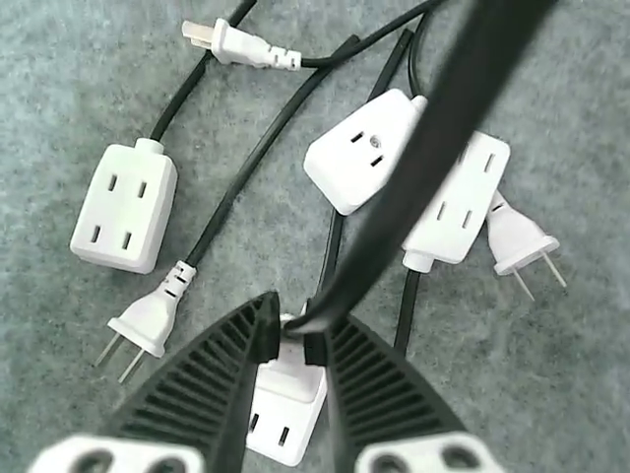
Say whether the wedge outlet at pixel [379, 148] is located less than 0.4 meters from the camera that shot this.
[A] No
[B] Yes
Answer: B
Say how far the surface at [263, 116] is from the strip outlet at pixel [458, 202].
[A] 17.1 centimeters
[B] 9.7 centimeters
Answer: B
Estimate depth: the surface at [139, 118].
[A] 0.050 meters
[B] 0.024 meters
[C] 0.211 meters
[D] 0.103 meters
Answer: C
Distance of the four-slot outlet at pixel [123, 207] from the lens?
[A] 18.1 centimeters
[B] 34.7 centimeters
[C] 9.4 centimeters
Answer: A
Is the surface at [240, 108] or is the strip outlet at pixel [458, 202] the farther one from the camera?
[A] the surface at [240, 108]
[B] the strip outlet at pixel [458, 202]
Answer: A
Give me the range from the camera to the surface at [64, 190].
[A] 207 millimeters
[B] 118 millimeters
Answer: A
